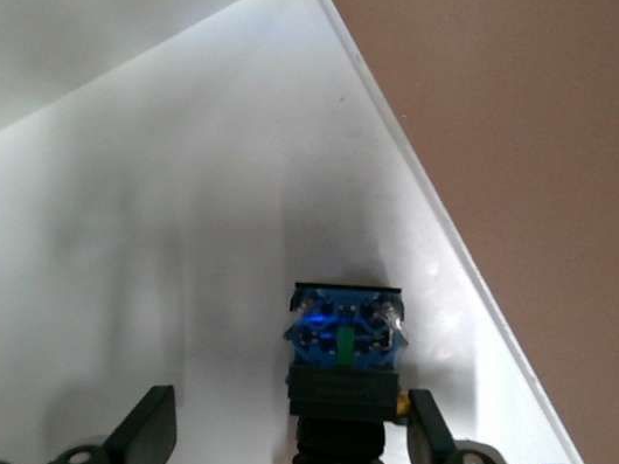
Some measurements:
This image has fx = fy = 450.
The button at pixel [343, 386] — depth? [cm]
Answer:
13 centimeters
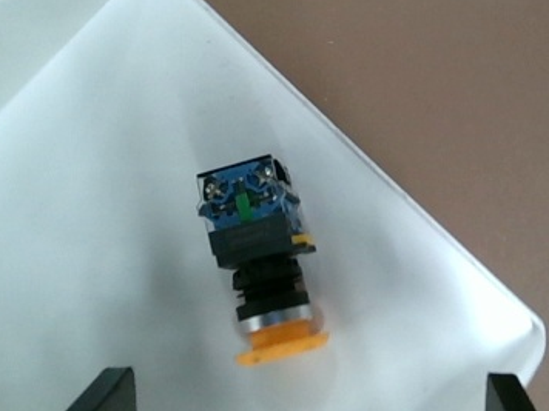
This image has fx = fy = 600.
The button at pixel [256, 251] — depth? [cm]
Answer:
24 centimeters
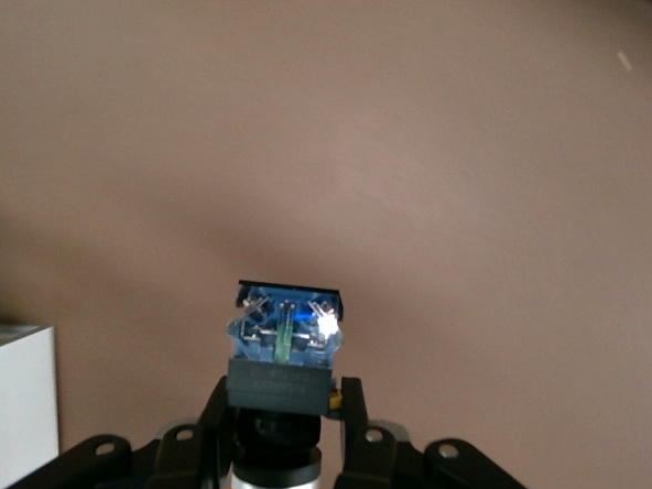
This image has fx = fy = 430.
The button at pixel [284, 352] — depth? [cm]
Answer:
13 centimeters
